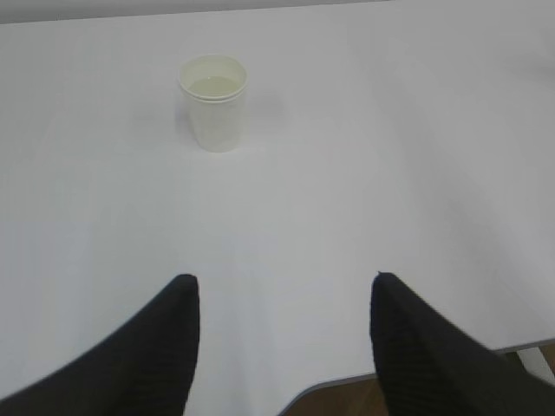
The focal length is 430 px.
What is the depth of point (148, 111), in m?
0.512
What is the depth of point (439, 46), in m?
0.609
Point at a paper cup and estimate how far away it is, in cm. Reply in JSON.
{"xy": [214, 115], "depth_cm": 42.9}
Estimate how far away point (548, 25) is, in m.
0.648
